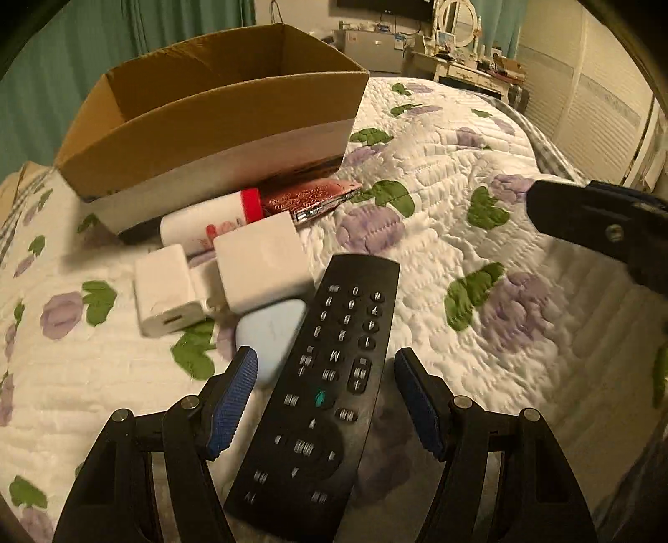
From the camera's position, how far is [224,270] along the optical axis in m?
0.14

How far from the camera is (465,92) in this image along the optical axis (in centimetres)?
29.7

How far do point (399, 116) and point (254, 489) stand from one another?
342mm

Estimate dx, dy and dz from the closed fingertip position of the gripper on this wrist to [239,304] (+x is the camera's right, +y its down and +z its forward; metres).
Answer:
(-0.046, -0.025, 0.005)

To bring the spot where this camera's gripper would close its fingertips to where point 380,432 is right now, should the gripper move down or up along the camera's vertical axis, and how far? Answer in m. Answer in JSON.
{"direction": "down", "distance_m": 0.027}

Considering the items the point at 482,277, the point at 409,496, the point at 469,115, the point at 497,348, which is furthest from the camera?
the point at 469,115

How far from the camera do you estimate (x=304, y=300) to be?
0.496ft

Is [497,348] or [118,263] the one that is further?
[118,263]

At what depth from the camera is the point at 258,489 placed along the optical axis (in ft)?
0.22

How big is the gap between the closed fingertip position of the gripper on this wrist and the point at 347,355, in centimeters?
2.7

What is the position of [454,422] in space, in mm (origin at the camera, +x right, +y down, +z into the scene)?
(42, 44, 67)

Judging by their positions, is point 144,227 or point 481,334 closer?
point 481,334

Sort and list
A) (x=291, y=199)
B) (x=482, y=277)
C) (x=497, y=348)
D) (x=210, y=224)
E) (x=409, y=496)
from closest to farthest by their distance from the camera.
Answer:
(x=409, y=496), (x=497, y=348), (x=482, y=277), (x=210, y=224), (x=291, y=199)

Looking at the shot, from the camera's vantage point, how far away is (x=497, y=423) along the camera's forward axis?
6.3 centimetres

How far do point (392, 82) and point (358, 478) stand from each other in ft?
1.55

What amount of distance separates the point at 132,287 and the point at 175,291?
0.154ft

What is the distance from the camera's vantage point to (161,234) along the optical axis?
149 millimetres

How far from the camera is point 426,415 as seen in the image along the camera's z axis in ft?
0.25

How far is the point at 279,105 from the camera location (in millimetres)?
129

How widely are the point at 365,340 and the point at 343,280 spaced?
0.116 feet

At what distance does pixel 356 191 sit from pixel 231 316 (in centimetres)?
12.7

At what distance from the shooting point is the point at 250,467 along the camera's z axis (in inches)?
2.91

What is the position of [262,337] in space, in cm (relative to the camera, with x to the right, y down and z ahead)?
(-3.3, 2.7, 13.1)

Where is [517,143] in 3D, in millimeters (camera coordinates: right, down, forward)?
(252, -187, 226)

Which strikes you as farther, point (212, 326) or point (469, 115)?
point (469, 115)

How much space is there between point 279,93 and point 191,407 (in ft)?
0.54

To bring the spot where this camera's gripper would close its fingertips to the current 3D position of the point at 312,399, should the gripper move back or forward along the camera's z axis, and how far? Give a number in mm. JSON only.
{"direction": "back", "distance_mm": 38}
